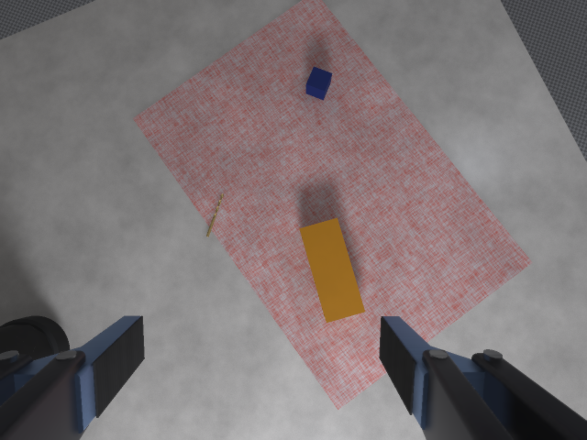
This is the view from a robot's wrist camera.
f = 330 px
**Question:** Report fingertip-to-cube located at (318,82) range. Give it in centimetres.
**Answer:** 34.1

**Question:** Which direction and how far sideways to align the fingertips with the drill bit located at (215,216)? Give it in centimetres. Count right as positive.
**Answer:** -7.6

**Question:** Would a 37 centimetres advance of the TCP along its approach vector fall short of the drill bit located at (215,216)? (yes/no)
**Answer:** no

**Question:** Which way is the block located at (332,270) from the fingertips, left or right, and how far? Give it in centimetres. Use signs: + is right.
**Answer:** 6.2

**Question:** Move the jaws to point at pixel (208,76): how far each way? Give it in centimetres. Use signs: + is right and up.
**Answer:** (-8.8, 19.0)

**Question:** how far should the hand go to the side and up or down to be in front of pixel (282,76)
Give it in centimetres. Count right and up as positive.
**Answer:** (0.6, 19.0)

